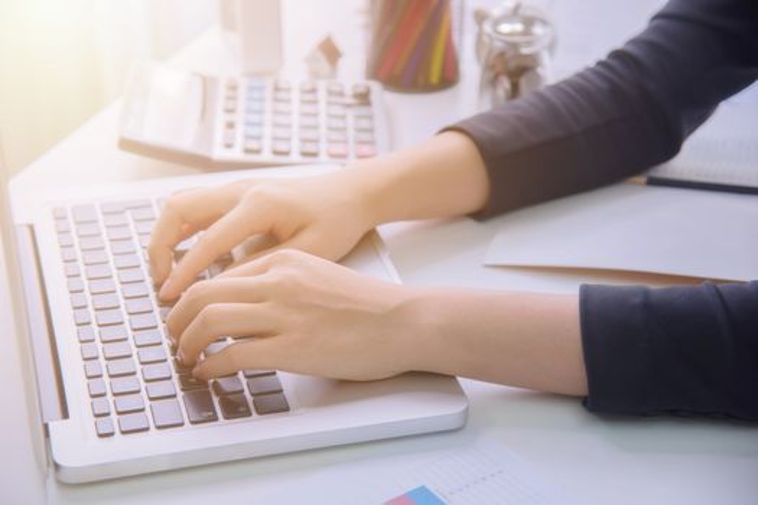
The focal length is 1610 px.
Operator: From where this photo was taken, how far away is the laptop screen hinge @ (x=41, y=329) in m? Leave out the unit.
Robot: 1.052
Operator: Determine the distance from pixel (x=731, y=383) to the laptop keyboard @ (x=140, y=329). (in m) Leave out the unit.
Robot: 0.380
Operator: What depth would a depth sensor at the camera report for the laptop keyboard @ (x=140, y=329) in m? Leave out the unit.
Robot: 1.056
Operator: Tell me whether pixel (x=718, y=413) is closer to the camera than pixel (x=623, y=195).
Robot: Yes.
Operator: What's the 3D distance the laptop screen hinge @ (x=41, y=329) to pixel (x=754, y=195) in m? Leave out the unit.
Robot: 0.557
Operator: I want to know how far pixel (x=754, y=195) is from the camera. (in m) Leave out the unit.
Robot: 1.251
